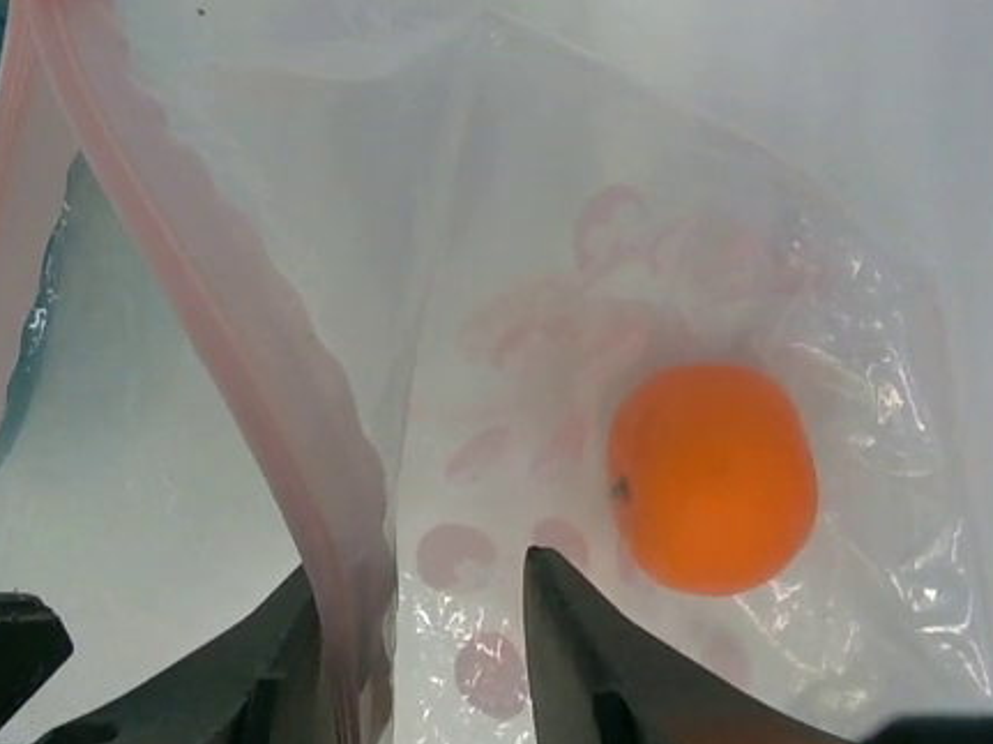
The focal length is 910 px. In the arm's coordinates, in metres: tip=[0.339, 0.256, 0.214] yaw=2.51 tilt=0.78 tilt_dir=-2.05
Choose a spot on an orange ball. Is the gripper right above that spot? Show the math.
Orange ball: pixel (715, 487)
Spot straight below the gripper: (512, 450)
Error right in the picture ≈ 0.066 m
Error up in the picture ≈ -0.006 m
Picture right, in the arm's axes = (cos(yaw), sin(yaw)) = (cos(2.51), sin(2.51)) = (-0.807, 0.590)
Picture up, in the arm's axes = (-sin(yaw), cos(yaw)) = (-0.590, -0.807)
Move = error right * picture right + error up * picture up = 0.066 * (-0.807, 0.590) + (-0.006) * (-0.590, -0.807) = (-0.050, 0.044) m
Target = tip + move = (0.339, 0.256) + (-0.050, 0.044) = (0.289, 0.300) m
Length of the move = sqrt((-0.050)^2 + 0.044^2) = 0.067 m
Lined up (within 0.02 m)? 0.067 >= 0.02, so no
